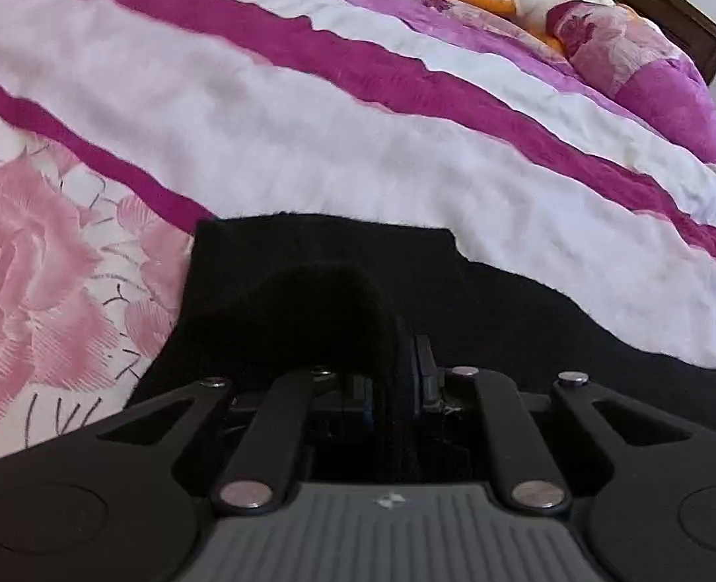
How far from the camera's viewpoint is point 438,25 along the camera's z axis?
786 millimetres

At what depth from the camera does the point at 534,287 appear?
223 mm

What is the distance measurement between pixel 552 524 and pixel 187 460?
2.16 inches

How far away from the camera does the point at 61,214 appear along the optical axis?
0.16 metres

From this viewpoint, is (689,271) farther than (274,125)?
Yes

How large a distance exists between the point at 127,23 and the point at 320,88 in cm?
15.8

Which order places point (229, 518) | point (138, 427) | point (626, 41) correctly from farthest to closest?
point (626, 41) > point (138, 427) > point (229, 518)

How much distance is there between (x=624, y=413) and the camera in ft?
0.27

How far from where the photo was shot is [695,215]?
510mm

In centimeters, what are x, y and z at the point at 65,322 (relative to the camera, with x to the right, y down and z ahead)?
(-8.8, 1.2, 13.0)

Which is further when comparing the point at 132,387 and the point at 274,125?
the point at 274,125

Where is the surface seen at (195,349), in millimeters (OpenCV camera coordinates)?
(-46, 17, 136)

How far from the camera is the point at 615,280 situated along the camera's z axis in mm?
266

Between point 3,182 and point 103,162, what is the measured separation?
4.7 centimetres

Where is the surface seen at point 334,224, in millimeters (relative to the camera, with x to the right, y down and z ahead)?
(-10, -27, 202)

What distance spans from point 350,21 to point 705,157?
2.283ft

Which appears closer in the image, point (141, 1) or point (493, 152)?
point (493, 152)

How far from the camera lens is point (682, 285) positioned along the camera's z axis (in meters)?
0.29

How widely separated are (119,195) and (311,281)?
0.314 ft

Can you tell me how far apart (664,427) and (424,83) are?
1.370 ft

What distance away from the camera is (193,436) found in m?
0.08

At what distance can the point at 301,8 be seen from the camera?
53.0 cm

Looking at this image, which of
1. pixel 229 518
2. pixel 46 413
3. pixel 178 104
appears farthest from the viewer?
pixel 178 104
